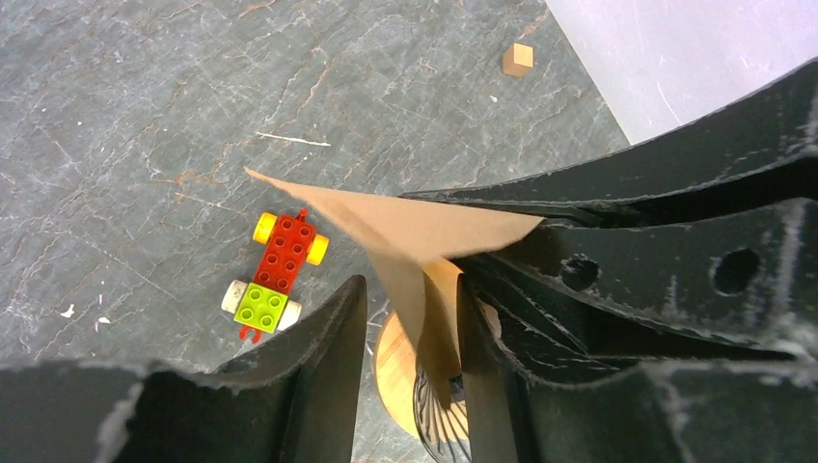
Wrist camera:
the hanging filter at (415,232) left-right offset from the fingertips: right by 0.2 cm
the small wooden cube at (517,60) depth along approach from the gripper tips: 37.0 cm
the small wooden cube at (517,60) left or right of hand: right
